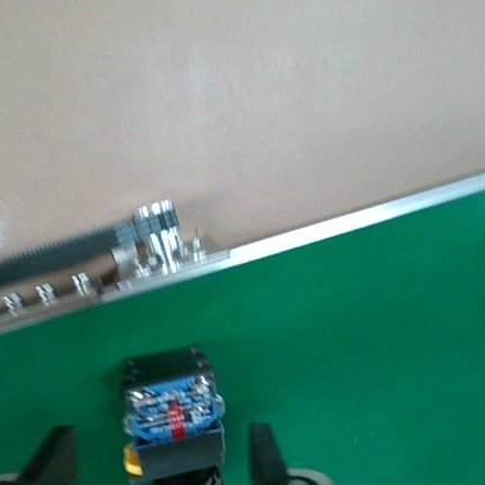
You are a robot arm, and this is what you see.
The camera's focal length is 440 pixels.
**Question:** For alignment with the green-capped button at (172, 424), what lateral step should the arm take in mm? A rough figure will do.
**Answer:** right: 4

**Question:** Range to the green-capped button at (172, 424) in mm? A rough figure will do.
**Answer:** 165

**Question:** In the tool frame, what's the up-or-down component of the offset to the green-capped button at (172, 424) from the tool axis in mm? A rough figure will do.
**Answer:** up: 8

